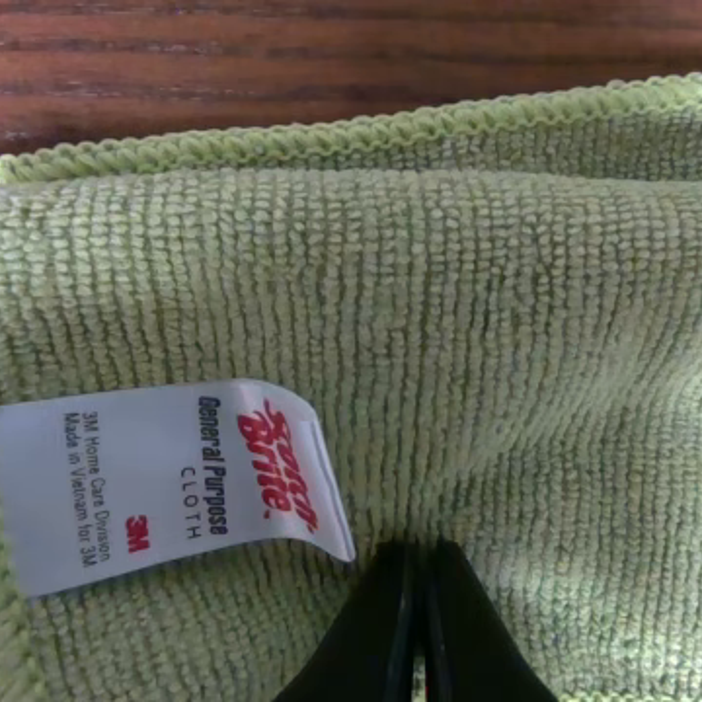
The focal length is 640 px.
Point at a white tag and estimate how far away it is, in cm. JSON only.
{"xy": [151, 476], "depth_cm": 8.0}
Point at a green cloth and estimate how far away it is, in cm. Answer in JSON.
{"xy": [636, 305], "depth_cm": 8.3}
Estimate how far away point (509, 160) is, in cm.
9.0
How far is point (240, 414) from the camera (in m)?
0.082
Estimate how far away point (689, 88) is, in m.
0.093
